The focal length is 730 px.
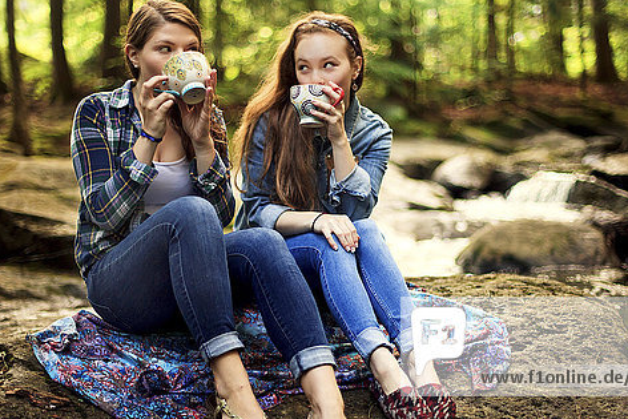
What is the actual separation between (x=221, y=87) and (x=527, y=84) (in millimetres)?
9694

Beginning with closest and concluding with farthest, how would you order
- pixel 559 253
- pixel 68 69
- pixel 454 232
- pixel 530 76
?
pixel 559 253
pixel 454 232
pixel 68 69
pixel 530 76

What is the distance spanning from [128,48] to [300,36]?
61 cm

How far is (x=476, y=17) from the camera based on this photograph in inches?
697

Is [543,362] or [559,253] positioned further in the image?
[559,253]

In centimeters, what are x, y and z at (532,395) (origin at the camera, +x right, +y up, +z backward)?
(74, -63, -246)

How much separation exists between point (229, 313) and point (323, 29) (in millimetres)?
1099

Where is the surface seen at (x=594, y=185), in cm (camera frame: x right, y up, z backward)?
(284, 24, -739)

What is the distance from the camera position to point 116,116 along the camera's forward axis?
7.91 feet

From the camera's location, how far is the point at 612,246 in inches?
235

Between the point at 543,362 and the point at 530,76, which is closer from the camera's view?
the point at 543,362

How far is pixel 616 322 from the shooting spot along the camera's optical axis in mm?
3055

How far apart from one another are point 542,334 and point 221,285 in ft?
4.80

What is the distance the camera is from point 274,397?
2315 mm

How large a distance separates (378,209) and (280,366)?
5.47 m

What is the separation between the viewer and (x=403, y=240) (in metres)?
7.14

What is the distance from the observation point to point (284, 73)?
8.97 feet

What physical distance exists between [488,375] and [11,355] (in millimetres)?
1652

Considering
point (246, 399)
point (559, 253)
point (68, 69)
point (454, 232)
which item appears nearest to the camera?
point (246, 399)

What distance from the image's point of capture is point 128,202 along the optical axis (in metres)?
2.26

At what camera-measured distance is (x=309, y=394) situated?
2083 millimetres

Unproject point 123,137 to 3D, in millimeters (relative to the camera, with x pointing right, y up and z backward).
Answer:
(-629, 237, -2408)
